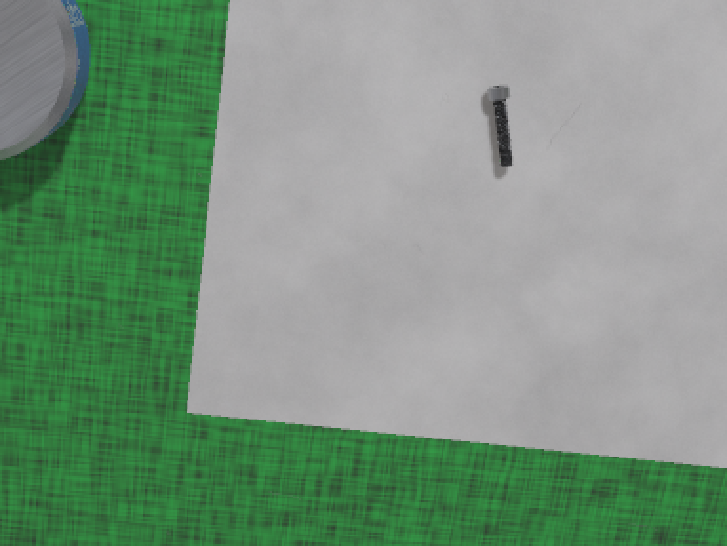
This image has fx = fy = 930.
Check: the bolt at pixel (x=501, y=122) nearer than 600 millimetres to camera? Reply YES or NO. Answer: YES
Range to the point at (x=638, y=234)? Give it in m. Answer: 0.426 metres or so.
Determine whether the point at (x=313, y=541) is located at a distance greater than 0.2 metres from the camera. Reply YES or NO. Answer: YES
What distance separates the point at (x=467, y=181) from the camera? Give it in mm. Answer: Estimated at 411 millimetres.
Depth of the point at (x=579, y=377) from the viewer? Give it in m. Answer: Somewhere near 0.444 metres.
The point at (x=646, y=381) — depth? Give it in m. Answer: That's 0.447 metres.
